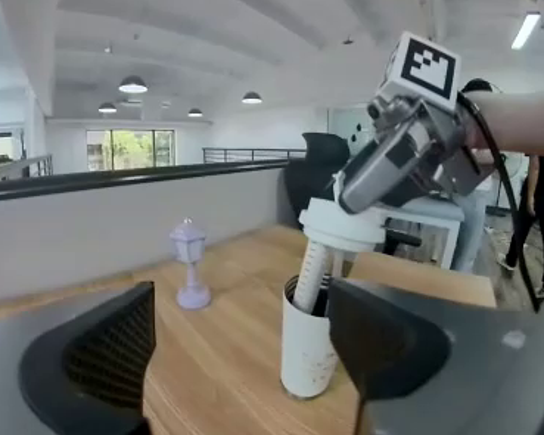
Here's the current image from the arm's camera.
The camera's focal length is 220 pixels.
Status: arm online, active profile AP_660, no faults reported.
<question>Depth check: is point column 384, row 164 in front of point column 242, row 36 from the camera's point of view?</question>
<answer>yes</answer>
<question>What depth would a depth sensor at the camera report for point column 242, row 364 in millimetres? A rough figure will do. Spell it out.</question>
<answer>three hundred forty millimetres</answer>
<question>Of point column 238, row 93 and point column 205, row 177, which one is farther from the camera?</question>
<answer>point column 238, row 93</answer>
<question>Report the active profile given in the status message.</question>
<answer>AP_660</answer>
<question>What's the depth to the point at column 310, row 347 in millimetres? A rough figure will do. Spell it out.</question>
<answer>two hundred forty-three millimetres</answer>
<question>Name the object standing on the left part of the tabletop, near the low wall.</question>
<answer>A lavender miniature lamp post</answer>
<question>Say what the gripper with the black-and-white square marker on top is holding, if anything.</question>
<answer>It is holding a white, round, lid-like piece.</answer>
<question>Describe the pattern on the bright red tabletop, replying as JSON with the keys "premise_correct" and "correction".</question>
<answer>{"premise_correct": false, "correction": "The tabletop is not red; it is light brown with a wood grain pattern."}</answer>
